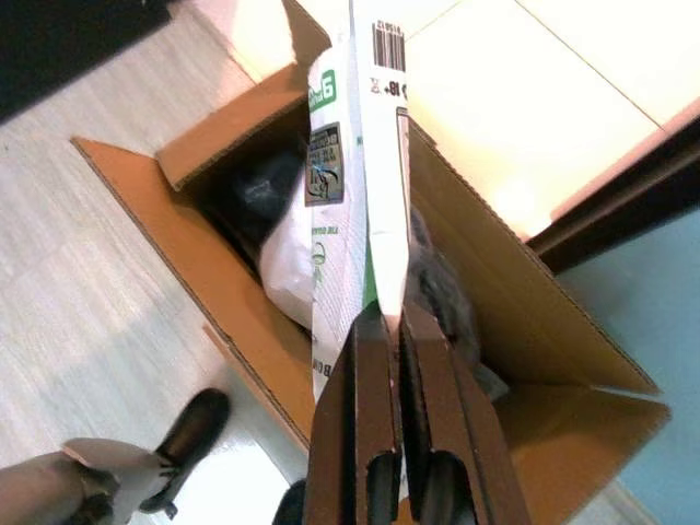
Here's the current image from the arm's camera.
(1) How far away does the spot at pixel (497, 26) sit from the point where this was shot?
Solution: 0.902 m.
(2) Please compare the spot at pixel (505, 130) and the spot at pixel (136, 318) and say which is nearer to the camera.
Solution: The spot at pixel (136, 318).
(3) Looking at this photo, what's the depth of the spot at pixel (467, 135)?
Solution: 0.851 m.
(4) Quick check: how far is the spot at pixel (136, 318) from the spot at pixel (581, 490)?
Solution: 0.659 m.
(5) Give me the range from the camera to the spot at pixel (581, 490).
Solution: 0.286 m.
(6) Estimate the camera's range to the spot at pixel (152, 56).
Solution: 0.828 m.
(7) How far is the spot at pixel (156, 62) from me, looking through this camera?
Solution: 0.825 m.
(8) So how far is the spot at pixel (497, 26) from the spot at pixel (505, 130)?
Solution: 0.229 m.
